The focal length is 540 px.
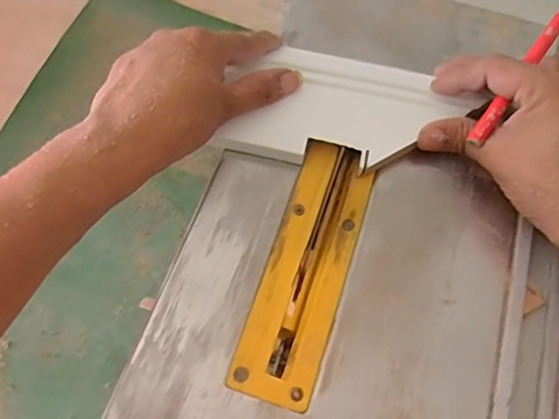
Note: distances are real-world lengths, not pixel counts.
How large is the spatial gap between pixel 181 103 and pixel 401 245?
0.539 feet

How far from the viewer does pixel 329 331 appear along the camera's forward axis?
0.323 m

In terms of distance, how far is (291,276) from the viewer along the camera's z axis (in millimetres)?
338

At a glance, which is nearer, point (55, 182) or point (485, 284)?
point (55, 182)

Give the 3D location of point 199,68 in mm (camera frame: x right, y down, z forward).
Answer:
(-48, -85, 326)

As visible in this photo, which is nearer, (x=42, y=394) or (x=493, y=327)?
(x=493, y=327)

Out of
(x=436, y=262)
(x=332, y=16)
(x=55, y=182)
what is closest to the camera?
(x=55, y=182)

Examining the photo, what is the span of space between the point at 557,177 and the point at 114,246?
1.565ft

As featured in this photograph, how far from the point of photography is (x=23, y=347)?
56.1 centimetres

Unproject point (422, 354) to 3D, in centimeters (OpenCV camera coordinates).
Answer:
(8.4, 8.6, 31.9)

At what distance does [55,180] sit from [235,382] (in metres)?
0.148

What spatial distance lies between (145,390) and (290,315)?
0.094 meters

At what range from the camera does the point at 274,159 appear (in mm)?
369

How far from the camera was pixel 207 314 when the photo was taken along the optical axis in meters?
0.324

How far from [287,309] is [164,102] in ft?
0.472

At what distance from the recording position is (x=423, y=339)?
323mm

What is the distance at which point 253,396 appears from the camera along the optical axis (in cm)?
30.6

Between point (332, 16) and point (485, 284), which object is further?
point (332, 16)

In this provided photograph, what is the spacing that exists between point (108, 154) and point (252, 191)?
10.3 centimetres

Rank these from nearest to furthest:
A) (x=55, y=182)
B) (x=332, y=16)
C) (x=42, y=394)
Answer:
(x=55, y=182), (x=332, y=16), (x=42, y=394)

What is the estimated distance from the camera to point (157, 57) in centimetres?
33.1

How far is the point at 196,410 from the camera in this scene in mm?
300

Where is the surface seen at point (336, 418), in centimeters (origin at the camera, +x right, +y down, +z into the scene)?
(3.2, 11.7, 30.1)
